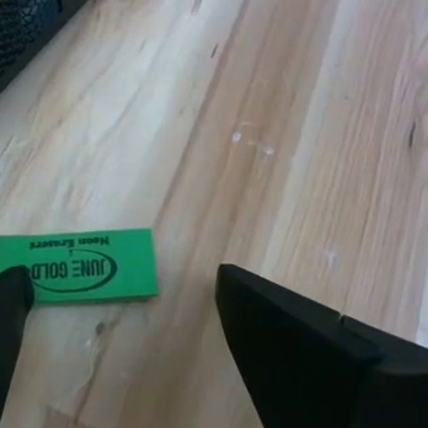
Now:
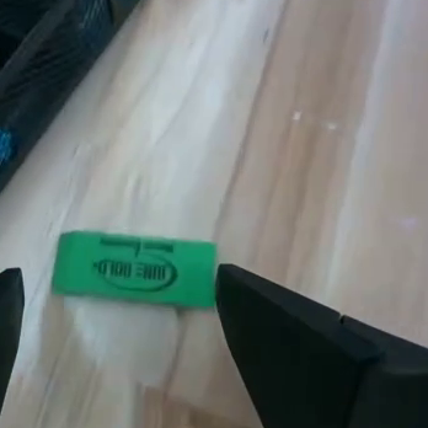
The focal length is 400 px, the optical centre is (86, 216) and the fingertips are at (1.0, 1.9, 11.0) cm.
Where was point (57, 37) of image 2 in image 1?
out of view
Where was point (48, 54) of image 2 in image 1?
out of view
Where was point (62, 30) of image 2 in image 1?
[1, 9]
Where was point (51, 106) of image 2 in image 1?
out of view
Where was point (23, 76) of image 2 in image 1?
out of view
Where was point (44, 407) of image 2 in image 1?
out of view
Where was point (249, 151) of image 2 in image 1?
[188, 167]
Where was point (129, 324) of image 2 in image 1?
[50, 334]
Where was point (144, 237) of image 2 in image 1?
[77, 234]
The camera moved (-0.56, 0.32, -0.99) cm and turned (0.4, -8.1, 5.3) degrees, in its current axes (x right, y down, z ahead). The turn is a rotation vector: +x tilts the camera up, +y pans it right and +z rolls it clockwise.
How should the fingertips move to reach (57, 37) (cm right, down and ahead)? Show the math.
Same point in image 1: out of view, so can't triangulate
Depth ≈ 12.8 cm
Right of the camera = (x - centre x) × depth / focal length = (57 - 86) × 12.8 / 400 = -0.9 cm
Down from the camera = (y - centre y) × depth / focal length = (37 - 216) × 12.8 / 400 = -5.7 cm
From the fingertips = (right, down, depth) - fingertips = (-0.9, -5.7, 12.8) - (1.0, 1.9, 11.0) = (-1.9, -7.6, 1.8) cm
Between the fingers? no
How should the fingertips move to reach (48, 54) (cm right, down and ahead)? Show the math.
Same point in image 1: out of view, so can't triangulate
Depth ≈ 12.8 cm
Right of the camera = (x - centre x) × depth / focal length = (48 - 86) × 12.8 / 400 = -1.2 cm
Down from the camera = (y - centre y) × depth / focal length = (54 - 216) × 12.8 / 400 = -5.2 cm
From the fingertips = (right, down, depth) - fingertips = (-1.2, -5.2, 12.8) - (1.0, 1.9, 11.0) = (-2.2, -7.1, 1.8) cm
Between the fingers? no
